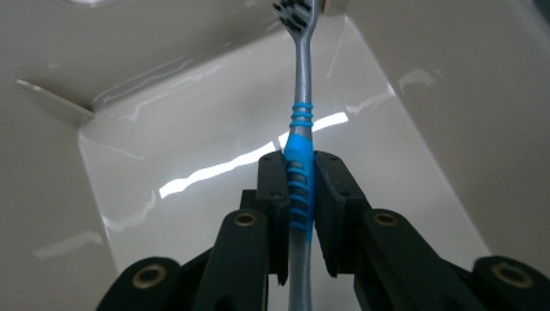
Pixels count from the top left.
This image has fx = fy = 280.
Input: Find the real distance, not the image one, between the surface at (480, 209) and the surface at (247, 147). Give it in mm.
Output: 116 mm
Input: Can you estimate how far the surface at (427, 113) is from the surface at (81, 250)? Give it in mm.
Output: 177 mm
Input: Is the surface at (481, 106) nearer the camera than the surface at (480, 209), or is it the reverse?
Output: The surface at (481, 106)
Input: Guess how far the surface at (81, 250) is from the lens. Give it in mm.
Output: 129 mm
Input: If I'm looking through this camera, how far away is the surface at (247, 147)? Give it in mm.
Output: 151 mm
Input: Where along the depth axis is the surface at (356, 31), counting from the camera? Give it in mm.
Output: 161 mm
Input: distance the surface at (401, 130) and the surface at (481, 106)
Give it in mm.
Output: 44 mm
